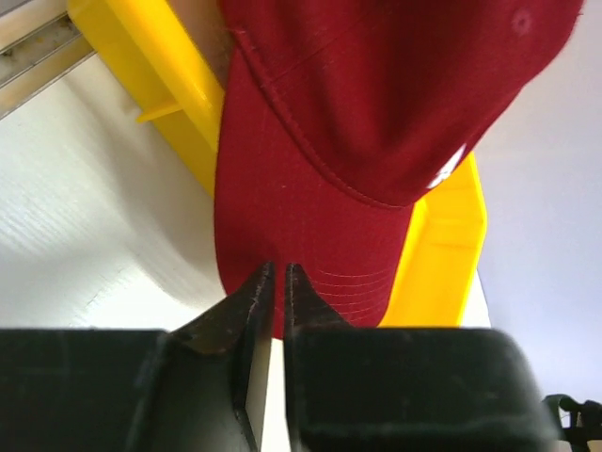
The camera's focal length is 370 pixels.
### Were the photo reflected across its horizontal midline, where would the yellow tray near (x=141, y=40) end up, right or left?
left

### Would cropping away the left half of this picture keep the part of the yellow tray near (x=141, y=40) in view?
no

